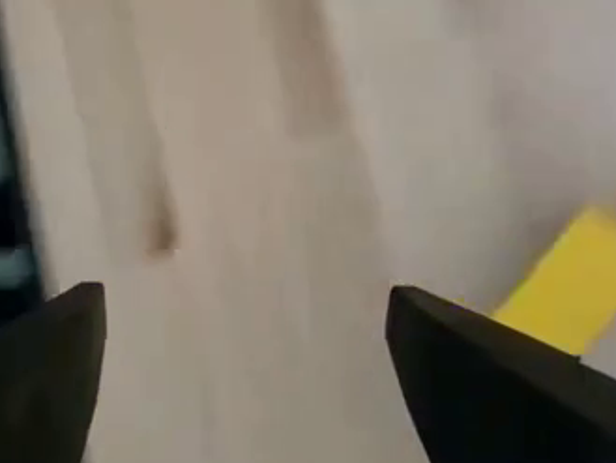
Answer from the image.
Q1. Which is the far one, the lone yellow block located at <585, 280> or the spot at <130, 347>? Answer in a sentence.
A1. My answer is the spot at <130, 347>.

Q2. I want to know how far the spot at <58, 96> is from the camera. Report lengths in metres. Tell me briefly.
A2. Roughly 0.295 m from the viewpoint.

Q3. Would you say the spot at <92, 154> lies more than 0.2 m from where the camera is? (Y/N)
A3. Y.

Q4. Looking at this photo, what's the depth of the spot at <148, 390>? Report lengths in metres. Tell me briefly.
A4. Close to 0.288 m.

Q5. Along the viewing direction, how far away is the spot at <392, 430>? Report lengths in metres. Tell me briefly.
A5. Close to 0.235 m.

